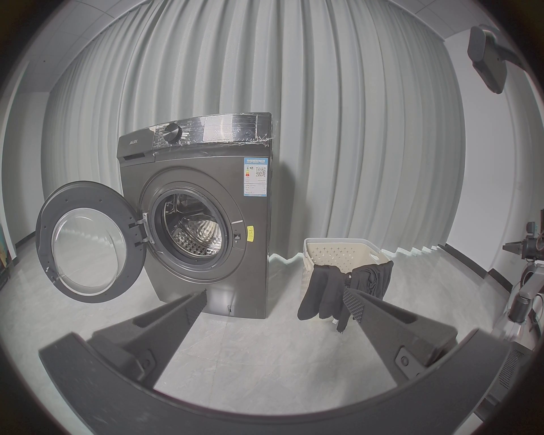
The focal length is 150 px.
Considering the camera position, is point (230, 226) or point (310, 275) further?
point (310, 275)

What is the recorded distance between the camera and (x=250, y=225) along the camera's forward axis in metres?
0.46

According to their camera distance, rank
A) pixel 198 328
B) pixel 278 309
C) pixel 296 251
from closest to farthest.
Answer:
1. pixel 198 328
2. pixel 278 309
3. pixel 296 251

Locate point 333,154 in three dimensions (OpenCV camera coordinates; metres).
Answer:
(0.400, -0.406, 0.862)

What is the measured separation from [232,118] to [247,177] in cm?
17.5

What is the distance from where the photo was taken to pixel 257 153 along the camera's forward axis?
38.3 centimetres

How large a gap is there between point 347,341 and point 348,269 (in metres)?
0.40

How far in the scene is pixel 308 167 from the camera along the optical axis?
3.163 ft

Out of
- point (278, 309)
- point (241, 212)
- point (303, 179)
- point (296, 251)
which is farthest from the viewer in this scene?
point (296, 251)

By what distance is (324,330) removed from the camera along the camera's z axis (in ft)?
1.89

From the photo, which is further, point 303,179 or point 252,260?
point 303,179

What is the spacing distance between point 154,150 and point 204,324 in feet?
2.51

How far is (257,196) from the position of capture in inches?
16.74

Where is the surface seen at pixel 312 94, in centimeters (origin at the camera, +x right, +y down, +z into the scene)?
(26.6, -80.6, 77.2)

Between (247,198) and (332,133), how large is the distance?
779mm

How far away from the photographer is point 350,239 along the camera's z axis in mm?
743

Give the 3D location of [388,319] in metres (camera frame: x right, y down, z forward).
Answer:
(0.056, 0.050, 0.050)

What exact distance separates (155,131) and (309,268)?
2.478 ft

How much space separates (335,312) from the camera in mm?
518

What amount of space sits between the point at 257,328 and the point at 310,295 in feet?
1.06

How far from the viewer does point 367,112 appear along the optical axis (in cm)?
76.8

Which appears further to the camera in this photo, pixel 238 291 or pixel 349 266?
pixel 349 266

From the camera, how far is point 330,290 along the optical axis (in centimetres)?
47.3
